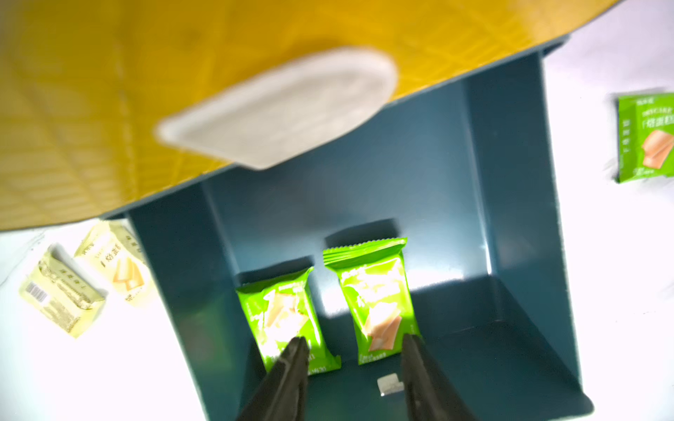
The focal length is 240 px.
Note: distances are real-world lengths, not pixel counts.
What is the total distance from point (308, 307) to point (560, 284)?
167 millimetres

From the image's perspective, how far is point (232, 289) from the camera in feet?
0.654

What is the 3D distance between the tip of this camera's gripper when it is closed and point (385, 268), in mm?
93

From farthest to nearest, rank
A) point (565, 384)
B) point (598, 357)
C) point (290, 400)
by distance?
point (598, 357)
point (565, 384)
point (290, 400)

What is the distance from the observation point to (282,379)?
73 mm

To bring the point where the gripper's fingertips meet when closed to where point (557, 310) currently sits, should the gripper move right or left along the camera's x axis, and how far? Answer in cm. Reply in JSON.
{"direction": "right", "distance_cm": 12.8}

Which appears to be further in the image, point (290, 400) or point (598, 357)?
point (598, 357)

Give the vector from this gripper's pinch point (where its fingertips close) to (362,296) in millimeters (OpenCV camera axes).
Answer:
(14, 13, 93)

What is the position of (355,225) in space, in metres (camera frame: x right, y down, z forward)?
(0.009, 0.011, 0.199)

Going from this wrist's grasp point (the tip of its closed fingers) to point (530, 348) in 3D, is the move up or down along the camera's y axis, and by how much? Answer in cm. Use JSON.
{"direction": "down", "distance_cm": 4.7}

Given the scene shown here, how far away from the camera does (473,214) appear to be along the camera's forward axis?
199 mm

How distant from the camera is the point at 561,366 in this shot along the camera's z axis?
0.495ft

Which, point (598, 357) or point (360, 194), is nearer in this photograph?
point (360, 194)

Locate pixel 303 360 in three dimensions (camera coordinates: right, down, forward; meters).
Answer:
(-0.016, 0.056, 0.094)

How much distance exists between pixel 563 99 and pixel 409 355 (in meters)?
0.259

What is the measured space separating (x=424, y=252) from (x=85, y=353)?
36.6 cm

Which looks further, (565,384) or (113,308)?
(113,308)

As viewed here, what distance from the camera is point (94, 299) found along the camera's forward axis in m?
0.242

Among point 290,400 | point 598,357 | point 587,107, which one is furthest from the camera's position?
point 598,357

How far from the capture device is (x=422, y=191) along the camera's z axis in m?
0.191

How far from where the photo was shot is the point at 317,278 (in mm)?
210

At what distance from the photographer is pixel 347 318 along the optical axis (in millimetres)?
216

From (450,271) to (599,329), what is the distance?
18.0cm

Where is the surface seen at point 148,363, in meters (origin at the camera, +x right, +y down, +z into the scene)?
(-0.211, 0.153, 0.252)

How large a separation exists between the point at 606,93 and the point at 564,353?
220mm

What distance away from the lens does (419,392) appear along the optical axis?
3.11 inches

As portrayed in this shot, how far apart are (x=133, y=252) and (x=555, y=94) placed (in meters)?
0.430
